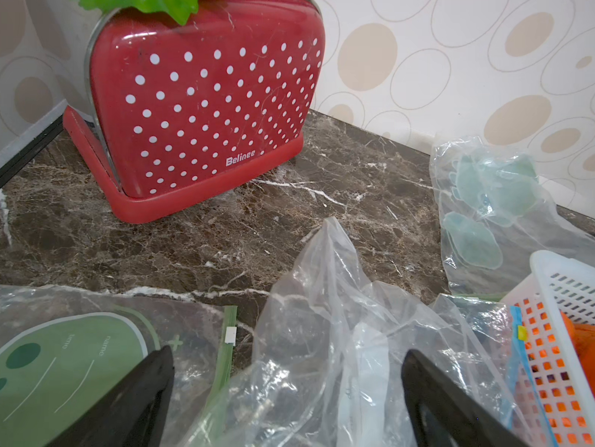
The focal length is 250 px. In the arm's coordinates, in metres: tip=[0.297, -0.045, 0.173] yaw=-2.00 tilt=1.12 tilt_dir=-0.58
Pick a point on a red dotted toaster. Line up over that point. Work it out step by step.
Red dotted toaster: at (203, 90)
Spot straight below the gripper: (232, 394)
Offset right in the picture ≈ -0.063 m
Offset up in the picture ≈ 0.190 m
Picture right, in the arm's axes = (cos(yaw), sin(yaw)) = (cos(-2.00), sin(-2.00)) = (-0.416, -0.909)
Picture up, in the arm's axes = (-sin(yaw), cos(yaw)) = (0.909, -0.416)
Move = offset right * picture right + offset up * picture up = -0.063 * (-0.416, -0.909) + 0.190 * (0.909, -0.416) = (0.199, -0.022) m
New position = tip + move = (0.297, -0.045) + (0.199, -0.022) = (0.496, -0.067) m
Length of the move = sqrt(0.199^2 + (-0.022)^2) = 0.200 m
Lined up already (within 0.02 m)? 0.200 >= 0.02, so no
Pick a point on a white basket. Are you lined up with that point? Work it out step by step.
White basket: at (566, 286)
Spot straight below the gripper: (232, 394)
Offset right in the picture ≈ 0.340 m
Offset up in the picture ≈ 0.089 m
Picture right, in the arm's axes = (cos(yaw), sin(yaw)) = (cos(-2.00), sin(-2.00)) = (-0.416, -0.909)
Picture up, in the arm's axes = (-sin(yaw), cos(yaw)) = (0.909, -0.416)
Move = offset right * picture right + offset up * picture up = 0.340 * (-0.416, -0.909) + 0.089 * (0.909, -0.416) = (-0.061, -0.346) m
New position = tip + move = (0.297, -0.045) + (-0.061, -0.346) = (0.236, -0.391) m
Length of the move = sqrt((-0.061)^2 + (-0.346)^2) = 0.351 m
Lined up (within 0.02 m)? 0.351 >= 0.02, so no
